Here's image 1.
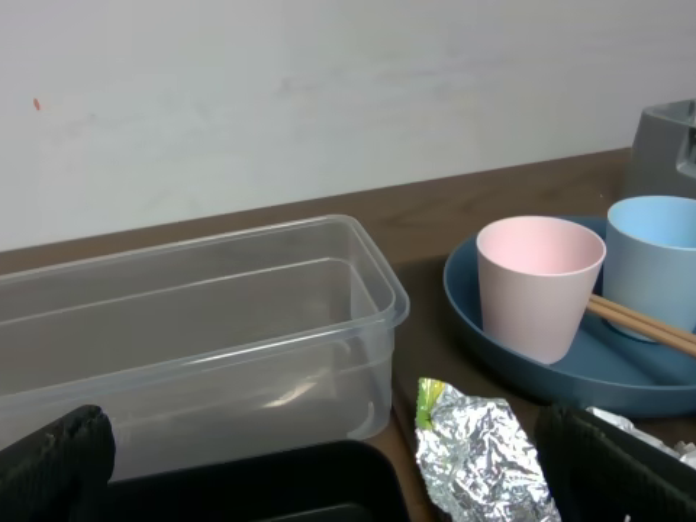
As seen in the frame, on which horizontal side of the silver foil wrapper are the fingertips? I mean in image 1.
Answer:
left
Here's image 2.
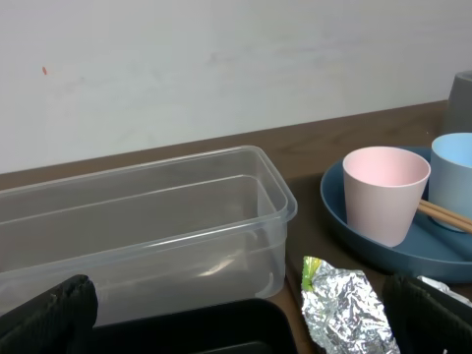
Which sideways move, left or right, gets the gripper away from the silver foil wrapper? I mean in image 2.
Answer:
left
